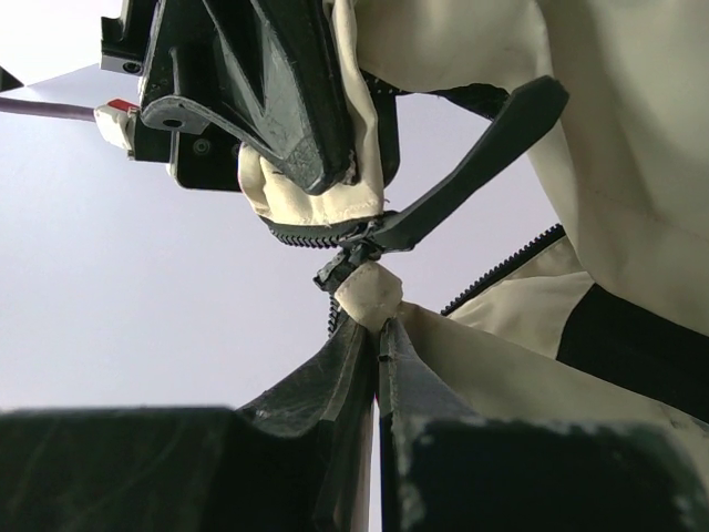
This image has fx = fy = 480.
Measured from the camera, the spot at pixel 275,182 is 0.142 m away.
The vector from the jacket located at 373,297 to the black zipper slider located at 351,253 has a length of 0.013 m.
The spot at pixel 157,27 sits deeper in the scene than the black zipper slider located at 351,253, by 0.026 m.
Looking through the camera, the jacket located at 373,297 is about 0.125 m away.
